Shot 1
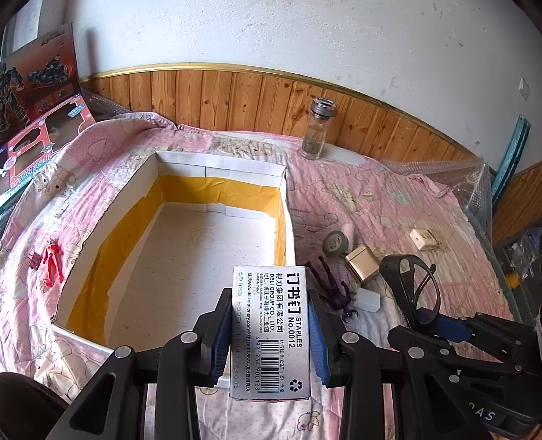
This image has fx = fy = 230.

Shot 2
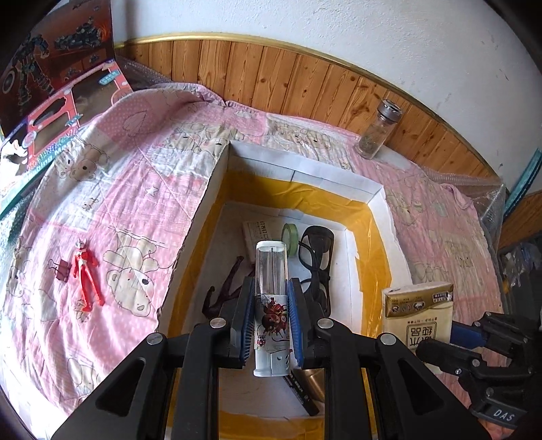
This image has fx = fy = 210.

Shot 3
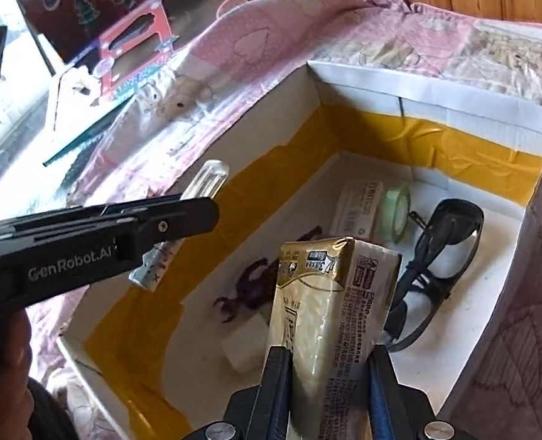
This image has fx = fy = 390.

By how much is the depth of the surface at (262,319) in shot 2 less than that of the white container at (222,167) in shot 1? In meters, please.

0.25 m.

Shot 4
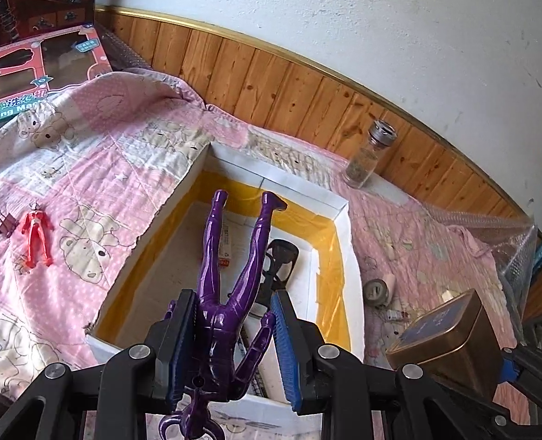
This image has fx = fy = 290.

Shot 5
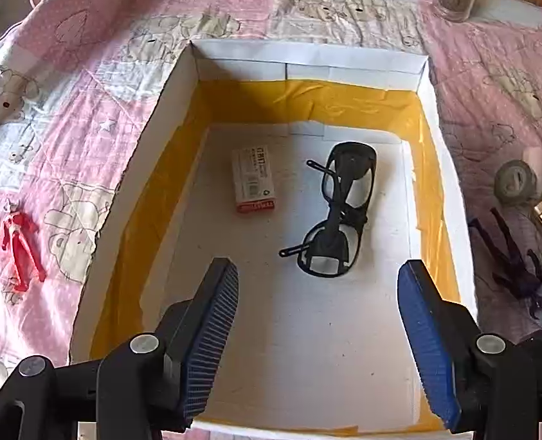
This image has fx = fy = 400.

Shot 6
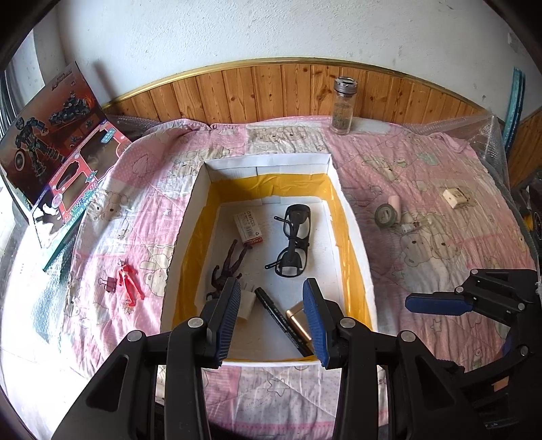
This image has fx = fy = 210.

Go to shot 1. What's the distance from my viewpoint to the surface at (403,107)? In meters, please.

0.61 m.

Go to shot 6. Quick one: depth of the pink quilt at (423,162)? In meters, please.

0.50 m.

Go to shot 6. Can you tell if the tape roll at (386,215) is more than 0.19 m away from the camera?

Yes.

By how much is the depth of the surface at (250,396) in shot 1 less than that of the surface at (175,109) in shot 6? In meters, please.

0.52 m.

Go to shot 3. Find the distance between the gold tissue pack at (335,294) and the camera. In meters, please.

0.10 m.

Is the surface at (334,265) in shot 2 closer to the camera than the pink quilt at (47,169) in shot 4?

Yes.

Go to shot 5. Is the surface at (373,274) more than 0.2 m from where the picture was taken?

Yes.

